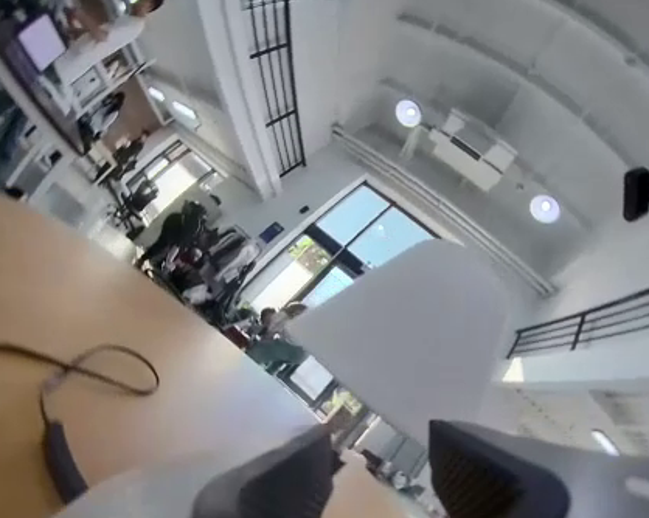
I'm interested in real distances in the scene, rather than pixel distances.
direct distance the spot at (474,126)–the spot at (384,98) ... 2.53 meters
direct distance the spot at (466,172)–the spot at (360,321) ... 4.83 meters
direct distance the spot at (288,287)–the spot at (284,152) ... 2.65 meters
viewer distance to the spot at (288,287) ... 4.28 meters
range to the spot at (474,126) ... 3.28 meters
